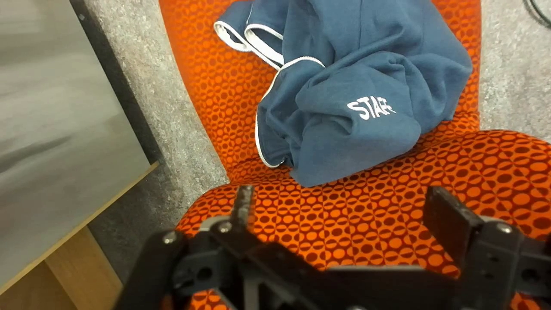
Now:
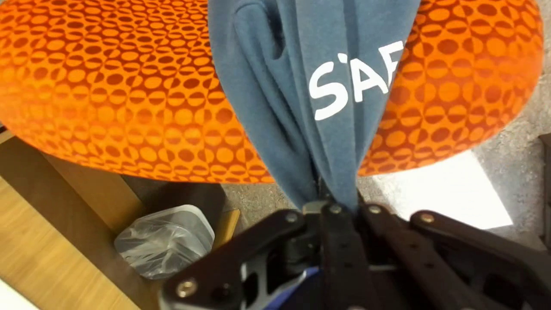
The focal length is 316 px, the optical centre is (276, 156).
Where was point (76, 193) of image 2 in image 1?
[63, 295]
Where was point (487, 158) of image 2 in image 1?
hidden
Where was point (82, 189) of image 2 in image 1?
[69, 289]
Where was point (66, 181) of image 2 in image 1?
[54, 281]
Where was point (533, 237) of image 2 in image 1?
out of view
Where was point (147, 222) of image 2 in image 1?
out of view
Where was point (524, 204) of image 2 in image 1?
out of view
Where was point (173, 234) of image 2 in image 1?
out of view
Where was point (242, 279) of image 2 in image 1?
on the gripper
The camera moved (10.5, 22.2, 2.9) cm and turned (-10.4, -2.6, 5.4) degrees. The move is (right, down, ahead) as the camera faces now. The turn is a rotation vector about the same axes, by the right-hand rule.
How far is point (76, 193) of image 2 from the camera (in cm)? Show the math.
In image 1: (63, 295)
Lens distortion: small
Without the rotation = (63, 295) rotated by (10.4, 2.6, -5.4) degrees = (106, 245)
Parallax in y = 245 - 193 = 52 px
Pixels from centre = 245 - 156 = 89 px
Depth = (focal length · move down - pixels from centre · move ahead) / parallax = (316 · 22.2 - 89 · 2.9) / 52 = (7015.2 - 258.1) / 52 = 6757.1 / 52 = 129.9 cm
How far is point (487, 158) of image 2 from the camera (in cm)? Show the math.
In image 1: hidden, so can't triangulate
Depth by eye ≈ 135.9 cm
